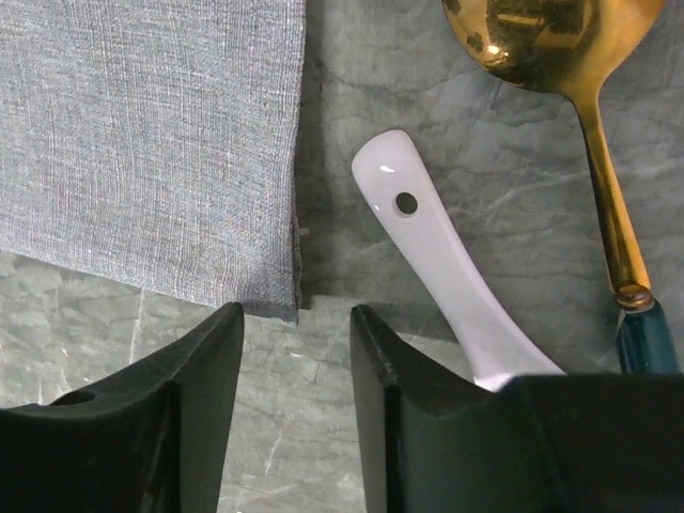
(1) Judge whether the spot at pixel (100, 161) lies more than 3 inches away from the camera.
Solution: Yes.
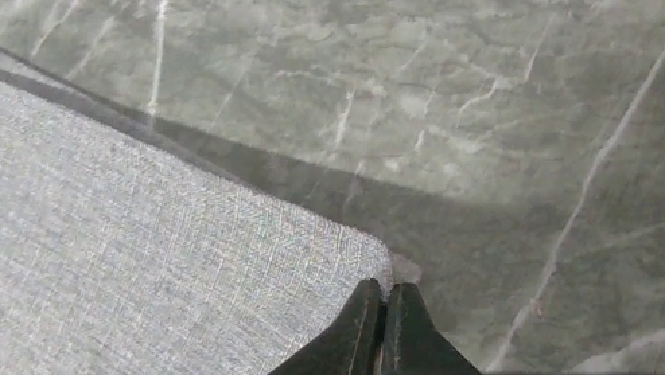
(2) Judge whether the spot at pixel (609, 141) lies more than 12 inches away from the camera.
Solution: No.
